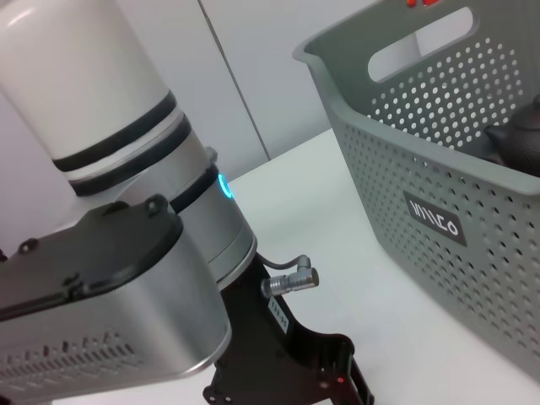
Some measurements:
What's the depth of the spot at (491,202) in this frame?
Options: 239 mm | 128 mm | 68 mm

239 mm

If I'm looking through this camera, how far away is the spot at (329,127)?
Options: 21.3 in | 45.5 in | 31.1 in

31.1 in

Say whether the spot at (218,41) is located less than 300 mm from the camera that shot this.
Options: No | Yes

No

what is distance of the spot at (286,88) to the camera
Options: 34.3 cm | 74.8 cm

74.8 cm

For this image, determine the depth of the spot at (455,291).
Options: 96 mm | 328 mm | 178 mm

328 mm

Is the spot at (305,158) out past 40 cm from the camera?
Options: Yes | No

Yes

